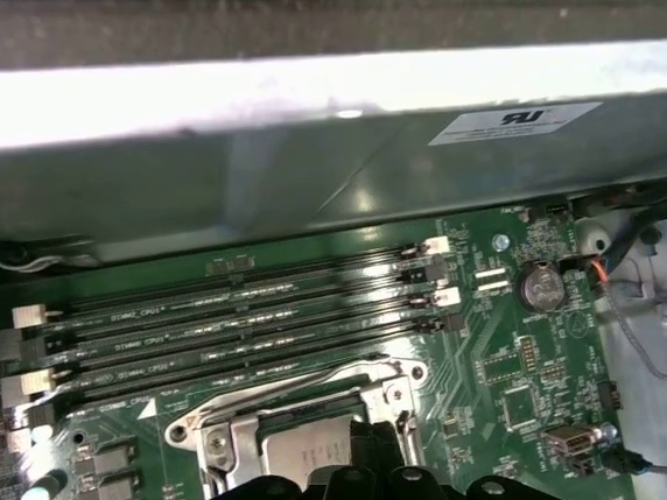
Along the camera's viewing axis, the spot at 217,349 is 172 mm out.
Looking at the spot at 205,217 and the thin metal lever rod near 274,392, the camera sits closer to the spot at 205,217.
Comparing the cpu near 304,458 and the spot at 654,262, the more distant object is the spot at 654,262.
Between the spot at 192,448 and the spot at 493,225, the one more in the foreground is the spot at 192,448.
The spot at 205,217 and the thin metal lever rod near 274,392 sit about 73 mm from each other.
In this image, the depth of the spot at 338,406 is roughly 176 mm.
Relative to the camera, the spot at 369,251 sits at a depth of 190 mm.
